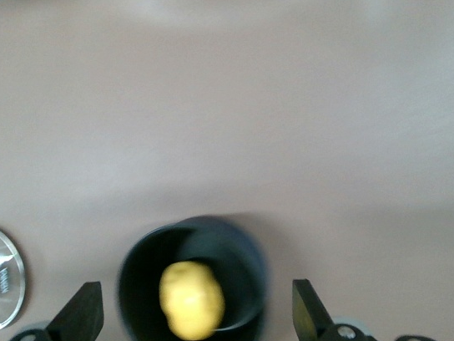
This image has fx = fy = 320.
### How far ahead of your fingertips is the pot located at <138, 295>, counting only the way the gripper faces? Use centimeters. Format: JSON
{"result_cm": 21.5}

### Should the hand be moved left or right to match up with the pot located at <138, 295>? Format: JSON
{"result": "left"}

